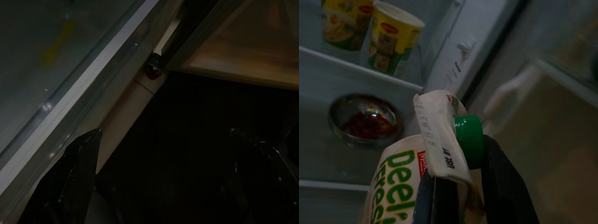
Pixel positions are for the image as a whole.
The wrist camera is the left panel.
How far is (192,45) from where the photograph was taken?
436mm

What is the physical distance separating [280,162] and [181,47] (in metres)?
0.40

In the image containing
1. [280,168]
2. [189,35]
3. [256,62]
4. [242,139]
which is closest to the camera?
[280,168]

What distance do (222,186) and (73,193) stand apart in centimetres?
50.5

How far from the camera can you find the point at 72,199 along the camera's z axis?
0.248ft

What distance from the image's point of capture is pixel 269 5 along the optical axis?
325 millimetres

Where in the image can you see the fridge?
(88, 102)

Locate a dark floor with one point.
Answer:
(196,145)

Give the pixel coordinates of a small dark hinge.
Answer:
(154, 68)

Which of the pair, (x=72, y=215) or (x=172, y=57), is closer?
(x=72, y=215)

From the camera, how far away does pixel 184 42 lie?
0.43m

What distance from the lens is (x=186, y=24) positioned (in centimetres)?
40.8

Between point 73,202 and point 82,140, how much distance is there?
0.03m

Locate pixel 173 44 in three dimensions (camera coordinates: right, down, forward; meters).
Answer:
(0.051, -0.140, 0.459)

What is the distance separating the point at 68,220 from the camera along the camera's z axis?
0.07 m

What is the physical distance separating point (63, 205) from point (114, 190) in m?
0.40

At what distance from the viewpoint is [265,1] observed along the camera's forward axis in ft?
1.04

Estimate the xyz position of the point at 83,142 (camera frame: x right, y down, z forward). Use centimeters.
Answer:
(-2.6, 1.2, 9.0)

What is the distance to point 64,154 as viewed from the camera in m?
0.09
